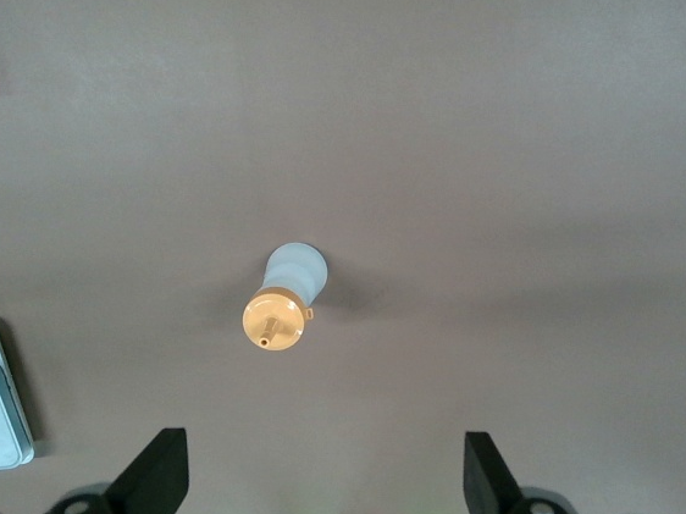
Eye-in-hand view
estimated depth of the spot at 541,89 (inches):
19.5
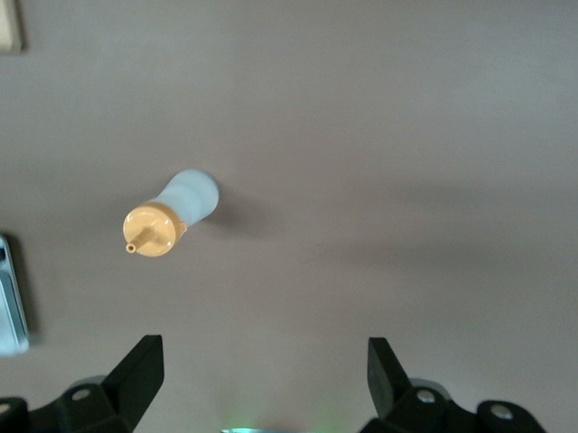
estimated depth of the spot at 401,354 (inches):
22.5
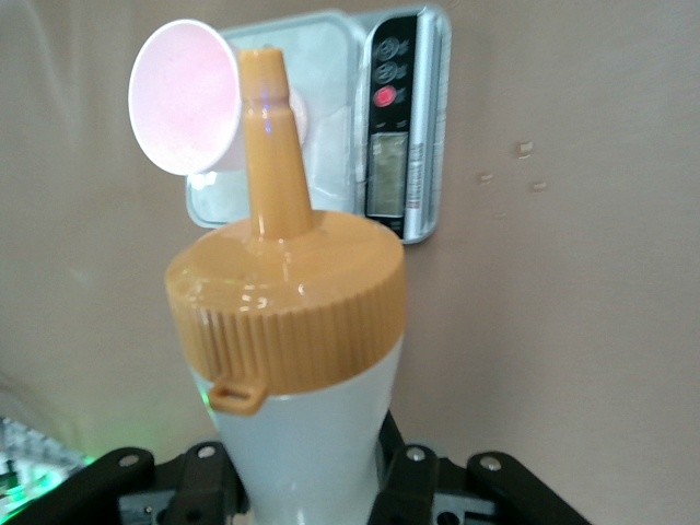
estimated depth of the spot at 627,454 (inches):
10.3
